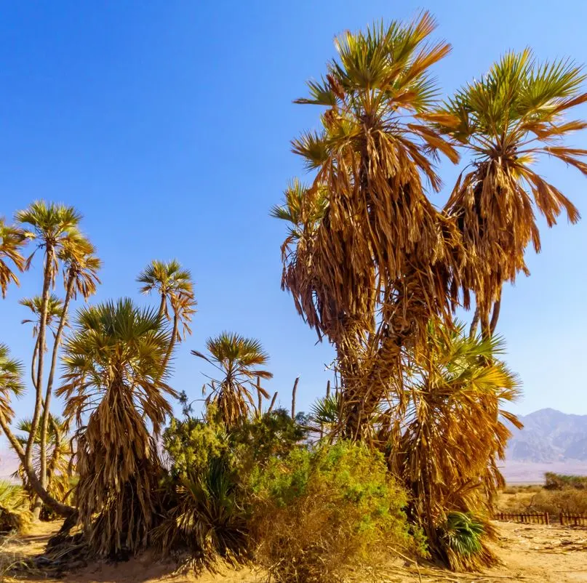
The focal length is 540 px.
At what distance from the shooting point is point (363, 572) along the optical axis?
24.2 ft

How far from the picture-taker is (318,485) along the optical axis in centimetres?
734

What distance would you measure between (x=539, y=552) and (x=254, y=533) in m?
7.39

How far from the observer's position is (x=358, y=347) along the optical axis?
473 inches

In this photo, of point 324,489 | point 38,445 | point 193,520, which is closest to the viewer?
point 324,489

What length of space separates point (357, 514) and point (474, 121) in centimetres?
883

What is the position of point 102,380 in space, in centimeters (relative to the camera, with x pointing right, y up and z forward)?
(-385, -179, 1082)

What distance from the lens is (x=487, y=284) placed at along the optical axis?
1136 centimetres

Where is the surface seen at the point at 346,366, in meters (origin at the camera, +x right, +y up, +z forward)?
(1.17, -1.65, 11.88)

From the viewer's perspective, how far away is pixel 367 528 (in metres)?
6.91

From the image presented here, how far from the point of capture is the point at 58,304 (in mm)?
21281

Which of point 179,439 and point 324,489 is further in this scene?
point 179,439

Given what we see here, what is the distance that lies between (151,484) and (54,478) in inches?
381

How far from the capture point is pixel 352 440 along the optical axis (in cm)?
1075

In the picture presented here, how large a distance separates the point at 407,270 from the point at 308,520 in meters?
5.87

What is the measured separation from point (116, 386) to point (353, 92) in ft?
25.6

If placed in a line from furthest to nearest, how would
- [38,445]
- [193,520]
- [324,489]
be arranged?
[38,445] > [193,520] > [324,489]

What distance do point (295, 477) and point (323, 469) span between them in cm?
40

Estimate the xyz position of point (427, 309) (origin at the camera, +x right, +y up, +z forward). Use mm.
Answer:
(2837, -378, 11406)

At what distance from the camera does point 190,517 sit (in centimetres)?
1011

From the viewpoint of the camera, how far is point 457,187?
1223 centimetres

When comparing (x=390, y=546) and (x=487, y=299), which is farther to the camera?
(x=487, y=299)
